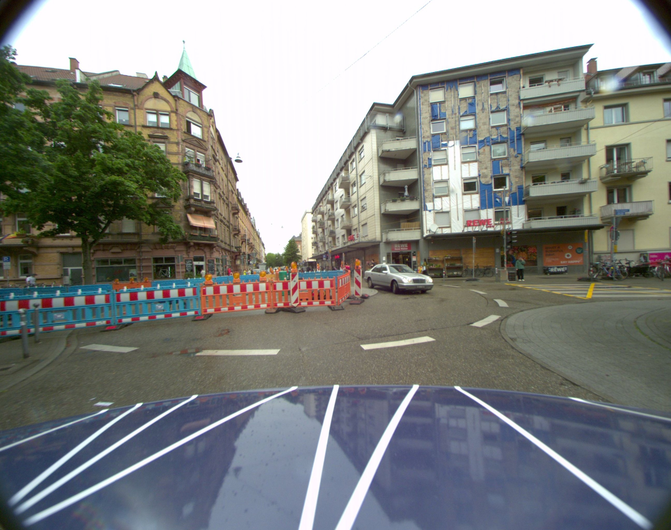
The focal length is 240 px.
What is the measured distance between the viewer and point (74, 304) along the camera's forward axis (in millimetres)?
6263

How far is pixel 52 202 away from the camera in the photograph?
15.9 m

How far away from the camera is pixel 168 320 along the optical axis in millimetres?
7037

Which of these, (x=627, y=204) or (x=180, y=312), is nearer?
(x=180, y=312)

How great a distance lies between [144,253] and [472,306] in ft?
88.7

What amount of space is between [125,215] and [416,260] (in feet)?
79.0

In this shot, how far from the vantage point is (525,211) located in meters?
19.5

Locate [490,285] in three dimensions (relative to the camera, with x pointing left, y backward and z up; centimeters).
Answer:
(-949, -1458, -111)

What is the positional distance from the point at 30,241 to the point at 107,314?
18.1 meters

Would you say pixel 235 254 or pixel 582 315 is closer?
pixel 582 315

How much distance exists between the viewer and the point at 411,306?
344 inches

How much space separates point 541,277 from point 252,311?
2098 cm

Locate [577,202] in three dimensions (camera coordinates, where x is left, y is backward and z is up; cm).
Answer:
(-1984, -1939, 535)

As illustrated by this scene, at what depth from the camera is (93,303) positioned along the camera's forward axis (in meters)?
6.42

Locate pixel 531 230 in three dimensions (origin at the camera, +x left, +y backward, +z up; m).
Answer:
(-14.54, -17.61, 2.77)

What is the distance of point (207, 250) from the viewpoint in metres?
25.0

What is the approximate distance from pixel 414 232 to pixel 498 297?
39.3 feet

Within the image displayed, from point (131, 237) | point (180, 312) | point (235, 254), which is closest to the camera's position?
point (180, 312)

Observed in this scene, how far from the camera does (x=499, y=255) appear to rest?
65.1 ft

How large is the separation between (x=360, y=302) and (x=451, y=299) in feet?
12.9

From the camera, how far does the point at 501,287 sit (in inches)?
530

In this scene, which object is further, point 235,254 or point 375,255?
point 235,254

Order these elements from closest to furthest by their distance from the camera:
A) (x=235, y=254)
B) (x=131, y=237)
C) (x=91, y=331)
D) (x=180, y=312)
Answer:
(x=91, y=331)
(x=180, y=312)
(x=131, y=237)
(x=235, y=254)
